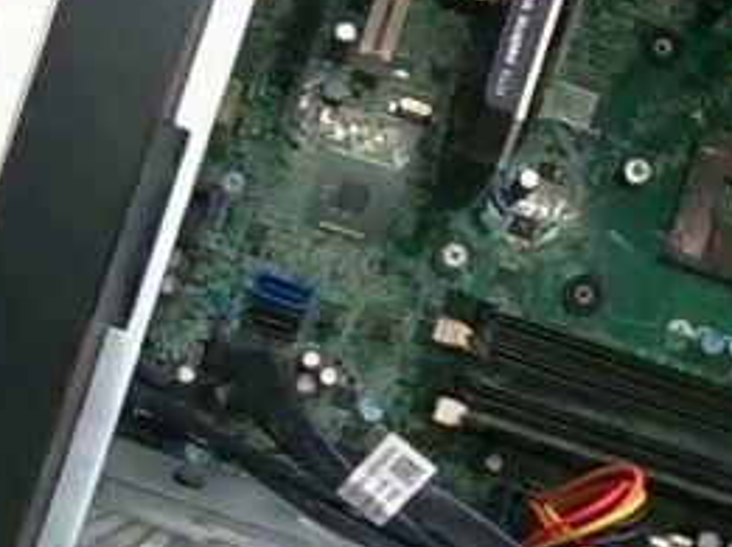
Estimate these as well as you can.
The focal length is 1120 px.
[request] Range to point [691, 472]? Roughly is fine.
[reply] Roughly 32 cm
[request] Need the closer of point [105, 57] and point [447, 189] to the camera.
[reply] Point [105, 57]
[request] How far away does point [49, 178] sit from the point where this was shot? Roughly is fine.
[reply] Roughly 16 cm
[request] Need to know the nearer one: point [511, 309] or point [270, 371].
[reply] Point [270, 371]
[request] How far is point [192, 82] from where the picture was taken? Roughly is fine.
[reply] Roughly 17 cm
[request] Work out how far point [511, 309] is from point [49, 178]. Roughly is fine.
[reply] Roughly 19 cm
